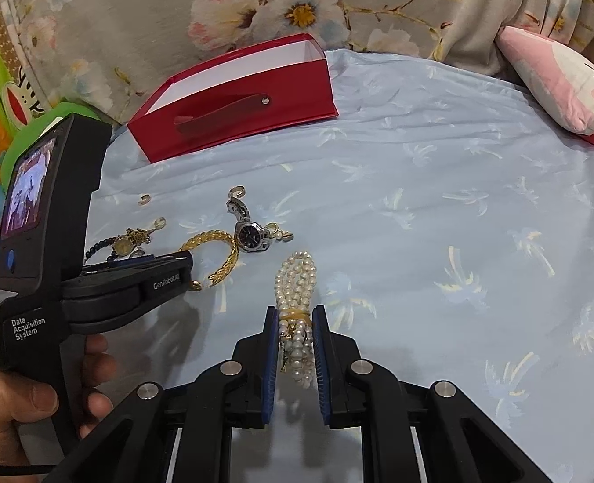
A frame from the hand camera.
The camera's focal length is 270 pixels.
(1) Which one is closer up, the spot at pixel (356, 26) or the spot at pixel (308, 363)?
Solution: spot at pixel (308, 363)
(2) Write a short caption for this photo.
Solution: Gripper sorting jewelry on a bed
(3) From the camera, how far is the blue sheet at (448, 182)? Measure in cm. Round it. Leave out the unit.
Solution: 24
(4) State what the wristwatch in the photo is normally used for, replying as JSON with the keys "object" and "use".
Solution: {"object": "wristwatch", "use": "telling the time"}
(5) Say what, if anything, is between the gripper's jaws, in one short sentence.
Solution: The gripper has a bundle of pearl-like bead strands between its jaws.
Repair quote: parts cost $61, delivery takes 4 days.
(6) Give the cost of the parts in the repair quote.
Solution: $61
